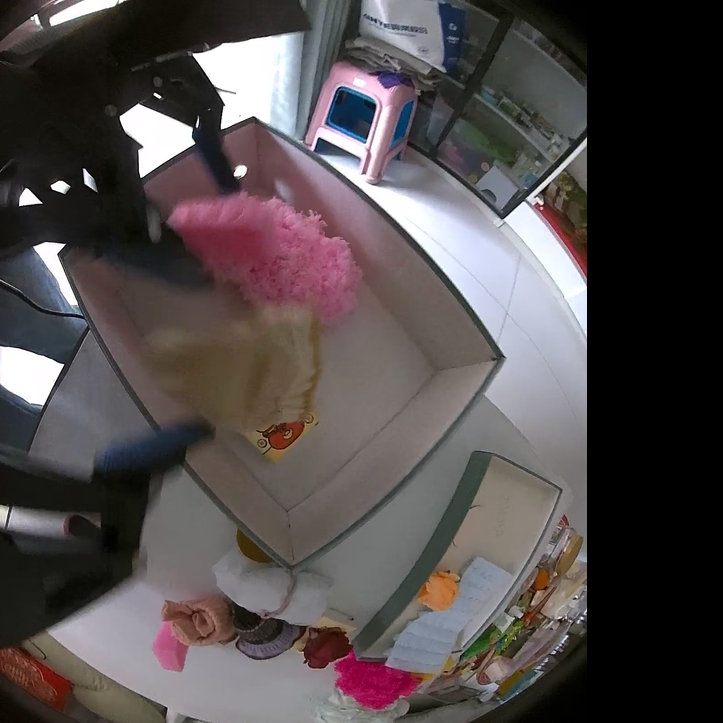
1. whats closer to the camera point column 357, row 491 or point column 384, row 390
Point column 357, row 491.
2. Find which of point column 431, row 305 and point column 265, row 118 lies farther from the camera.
Point column 265, row 118.
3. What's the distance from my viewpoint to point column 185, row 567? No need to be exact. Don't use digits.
Nine inches.
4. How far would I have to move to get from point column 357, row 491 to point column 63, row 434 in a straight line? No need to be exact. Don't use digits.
Twelve inches.
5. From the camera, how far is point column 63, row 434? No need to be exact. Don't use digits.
Nine inches.
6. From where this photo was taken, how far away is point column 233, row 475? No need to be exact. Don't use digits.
Eight inches.
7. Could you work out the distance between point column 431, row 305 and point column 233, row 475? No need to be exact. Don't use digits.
Eight inches.
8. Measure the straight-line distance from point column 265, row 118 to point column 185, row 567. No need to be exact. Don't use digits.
Forty-eight inches.
